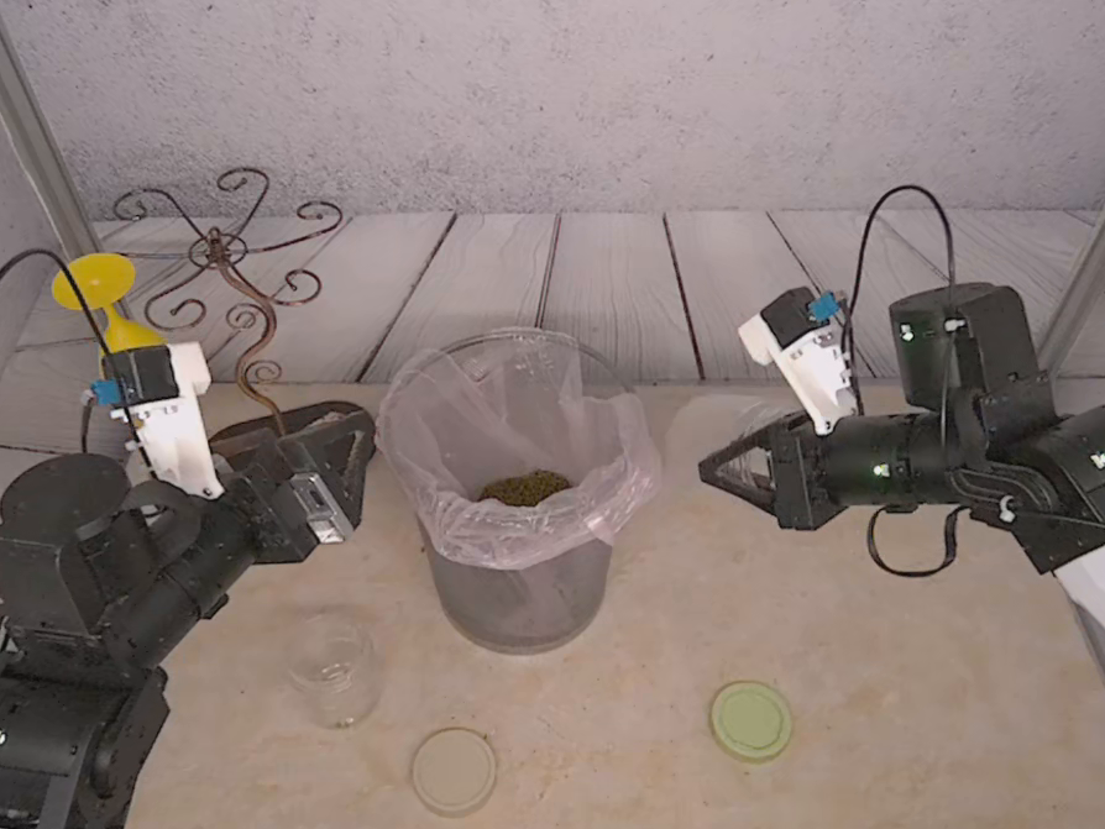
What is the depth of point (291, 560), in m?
0.541
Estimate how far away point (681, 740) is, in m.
0.922
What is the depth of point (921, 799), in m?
0.881
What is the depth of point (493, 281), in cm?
115.5
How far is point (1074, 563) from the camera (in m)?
0.465
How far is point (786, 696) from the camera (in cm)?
94.6
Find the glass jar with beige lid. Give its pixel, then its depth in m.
(338, 682), 0.867 m
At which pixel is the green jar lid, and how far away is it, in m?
(748, 718), 0.926 m
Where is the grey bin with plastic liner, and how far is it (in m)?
(465, 412), 0.932 m
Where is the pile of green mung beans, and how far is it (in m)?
(538, 484), 1.028 m
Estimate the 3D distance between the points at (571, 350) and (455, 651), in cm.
34.3
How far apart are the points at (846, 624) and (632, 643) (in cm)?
23.3
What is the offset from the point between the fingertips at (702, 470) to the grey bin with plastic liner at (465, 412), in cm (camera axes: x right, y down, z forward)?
-19.2, -5.4, 26.4
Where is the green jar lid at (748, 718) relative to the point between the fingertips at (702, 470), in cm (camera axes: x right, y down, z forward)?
8.9, 25.1, 25.7
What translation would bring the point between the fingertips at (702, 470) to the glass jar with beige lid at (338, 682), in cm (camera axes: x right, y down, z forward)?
-30.5, 20.1, 19.8
